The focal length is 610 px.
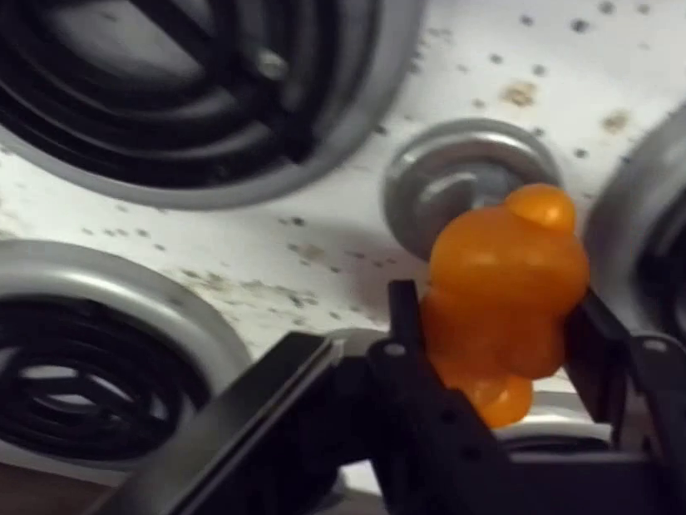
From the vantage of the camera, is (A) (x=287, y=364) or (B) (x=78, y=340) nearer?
(A) (x=287, y=364)

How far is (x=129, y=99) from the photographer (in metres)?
0.166

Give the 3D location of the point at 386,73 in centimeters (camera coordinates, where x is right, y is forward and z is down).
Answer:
(1.1, 15.4, -4.7)

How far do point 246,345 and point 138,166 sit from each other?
9.1cm

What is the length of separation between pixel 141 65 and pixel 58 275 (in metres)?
0.086

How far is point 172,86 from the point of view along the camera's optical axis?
16.4cm

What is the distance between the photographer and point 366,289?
213 millimetres

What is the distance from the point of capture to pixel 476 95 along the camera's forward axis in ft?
0.523

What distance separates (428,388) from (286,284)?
0.116m

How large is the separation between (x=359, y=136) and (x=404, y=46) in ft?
0.092

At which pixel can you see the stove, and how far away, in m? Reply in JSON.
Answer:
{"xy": [333, 230], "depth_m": 0.197}

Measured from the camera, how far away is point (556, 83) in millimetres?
154

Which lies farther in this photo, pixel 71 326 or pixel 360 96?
pixel 71 326

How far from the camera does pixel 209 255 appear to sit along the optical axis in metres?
0.210

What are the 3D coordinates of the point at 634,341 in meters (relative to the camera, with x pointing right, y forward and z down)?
(0.060, 0.121, 0.017)

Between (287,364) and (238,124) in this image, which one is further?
(238,124)

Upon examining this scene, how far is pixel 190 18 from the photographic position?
5.99 inches

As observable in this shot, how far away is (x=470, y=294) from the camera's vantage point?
14.7cm
